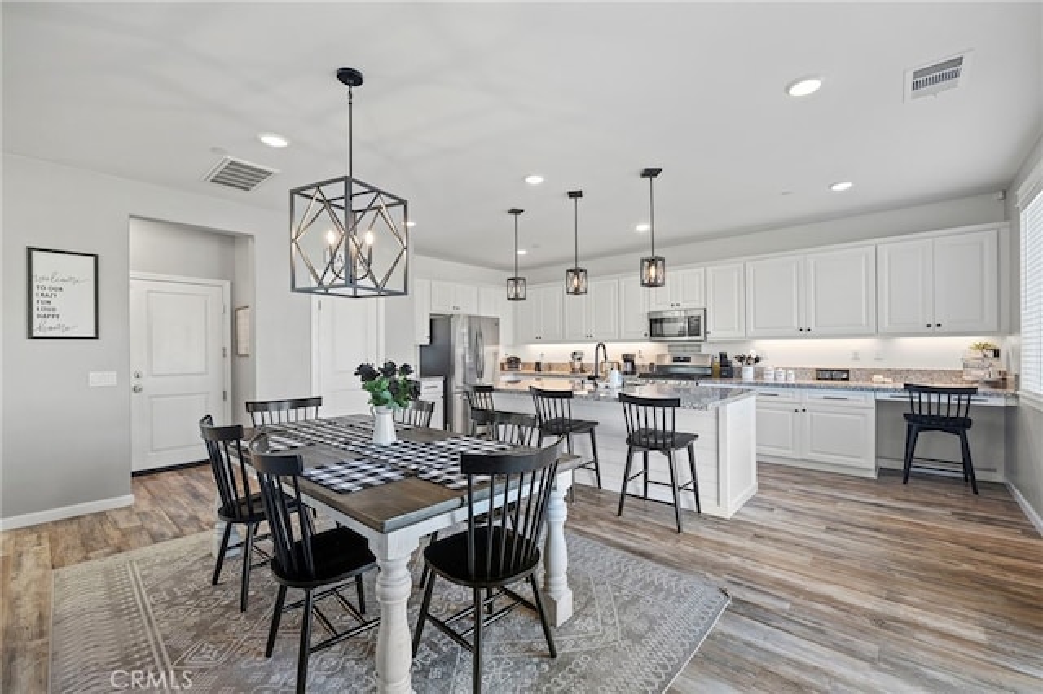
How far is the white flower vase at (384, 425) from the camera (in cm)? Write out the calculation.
Edge pixels: (385, 405), (384, 445)
True size ≈ 21.9 cm
Apparent size = √((385 - 384)² + (445 - 405)²) = 40 px
Focal length ≈ 470 px
Distance = focal length · true size / apparent size = 470 · 21.9 / 40 = 257.3 cm
